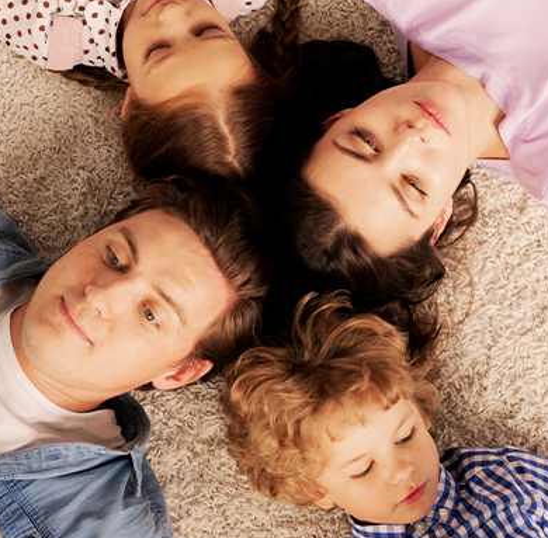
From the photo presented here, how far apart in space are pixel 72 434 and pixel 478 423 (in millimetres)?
702

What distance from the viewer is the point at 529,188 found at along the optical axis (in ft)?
4.08

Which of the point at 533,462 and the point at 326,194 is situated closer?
the point at 326,194

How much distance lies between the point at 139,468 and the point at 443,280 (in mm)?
612

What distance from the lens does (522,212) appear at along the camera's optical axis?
52.0 inches

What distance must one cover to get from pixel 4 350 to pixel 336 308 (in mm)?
515

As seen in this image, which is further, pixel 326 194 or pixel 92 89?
pixel 92 89

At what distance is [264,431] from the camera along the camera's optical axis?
1.13 metres

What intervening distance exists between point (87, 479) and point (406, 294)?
591 millimetres

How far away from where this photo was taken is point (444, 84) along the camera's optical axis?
1.08 metres

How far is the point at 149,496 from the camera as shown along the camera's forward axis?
1164 mm

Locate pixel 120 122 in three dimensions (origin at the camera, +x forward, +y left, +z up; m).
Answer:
(1.28, 0.28, 0.27)

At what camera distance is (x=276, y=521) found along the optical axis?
128 cm

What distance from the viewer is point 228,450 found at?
4.15ft

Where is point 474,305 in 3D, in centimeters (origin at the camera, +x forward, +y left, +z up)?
(132, -35, -6)

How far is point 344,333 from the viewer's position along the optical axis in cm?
113

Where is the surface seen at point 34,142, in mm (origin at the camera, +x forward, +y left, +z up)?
(1255, 429, 226)

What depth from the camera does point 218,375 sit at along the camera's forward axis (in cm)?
128

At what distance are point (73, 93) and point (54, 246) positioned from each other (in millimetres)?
278

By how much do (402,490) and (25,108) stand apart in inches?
35.4

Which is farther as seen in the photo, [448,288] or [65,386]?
[448,288]
